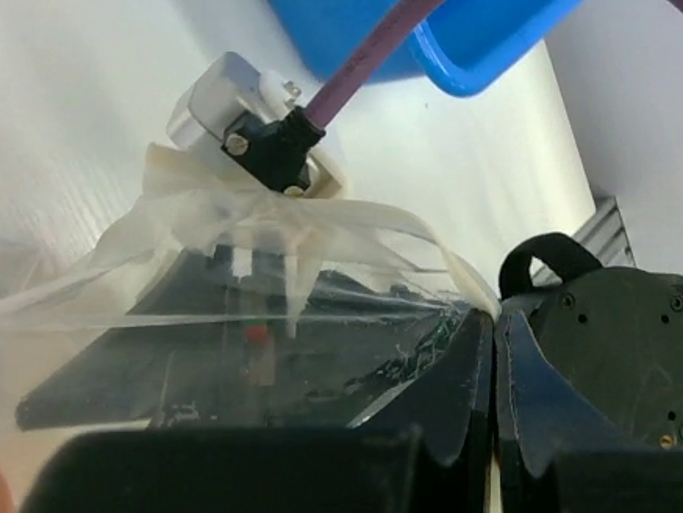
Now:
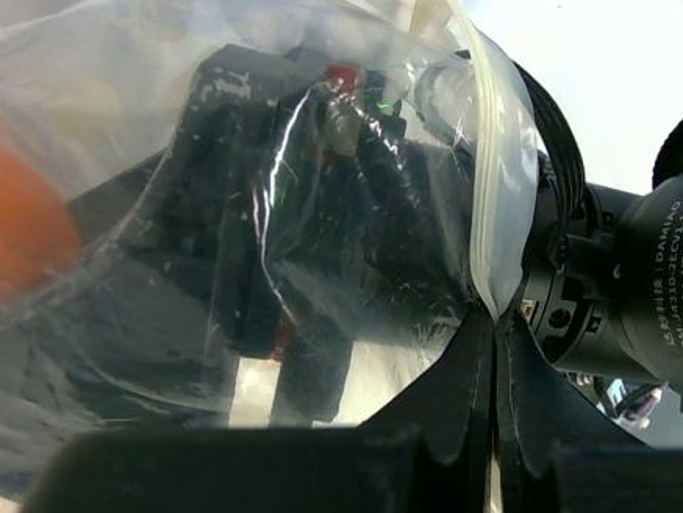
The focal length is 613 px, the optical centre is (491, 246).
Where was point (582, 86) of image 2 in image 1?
[453, 170]
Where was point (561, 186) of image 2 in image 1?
moved
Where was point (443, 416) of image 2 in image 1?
on the gripper
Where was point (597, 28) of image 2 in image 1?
[466, 121]
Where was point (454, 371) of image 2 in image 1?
on the gripper
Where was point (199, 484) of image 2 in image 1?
on the gripper
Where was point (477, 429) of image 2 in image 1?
on the gripper
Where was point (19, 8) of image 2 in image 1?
out of view
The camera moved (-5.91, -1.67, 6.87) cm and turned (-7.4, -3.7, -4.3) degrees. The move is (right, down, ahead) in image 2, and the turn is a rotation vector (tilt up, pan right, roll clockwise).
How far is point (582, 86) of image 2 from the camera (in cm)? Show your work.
In image 1: (453, 170)
Lens distortion: small
Corrected for the turn = (453, 170) rotated by (7.4, 3.7, 4.3) degrees = (501, 87)
Disparity in x = 501 - 582 = -81 px
Pixels from centre = 501 - 491 = 10 px
Depth = (focal length * move right - pixels from centre * move ahead) / disparity = (613 * (-5.91) - 10 * 6.87) / (-81) = (-3622.83 - 68.7) / (-81) = -3691.53 / (-81) = 45.6 cm
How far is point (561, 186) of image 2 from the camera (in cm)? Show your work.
In image 1: it moved, so can't triangulate
Estimated depth: about 15.8 cm
